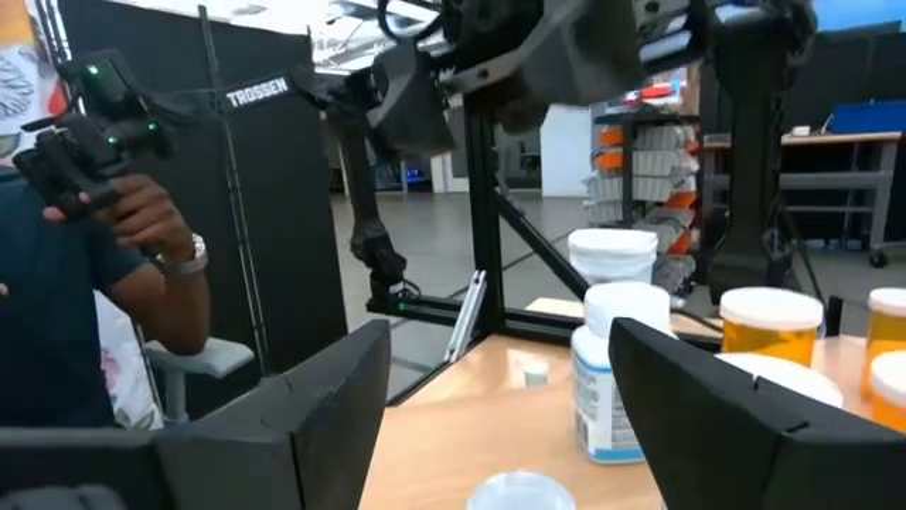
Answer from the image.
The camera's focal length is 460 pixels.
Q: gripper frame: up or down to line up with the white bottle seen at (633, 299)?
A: down
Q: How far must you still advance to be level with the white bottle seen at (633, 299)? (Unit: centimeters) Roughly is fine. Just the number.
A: 10
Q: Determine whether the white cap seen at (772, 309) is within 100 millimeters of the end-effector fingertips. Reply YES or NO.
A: NO
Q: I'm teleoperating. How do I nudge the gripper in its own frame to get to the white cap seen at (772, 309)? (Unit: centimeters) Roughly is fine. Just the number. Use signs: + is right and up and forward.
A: [15, -5, 11]
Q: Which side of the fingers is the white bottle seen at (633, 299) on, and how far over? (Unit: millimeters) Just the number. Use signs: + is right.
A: 73
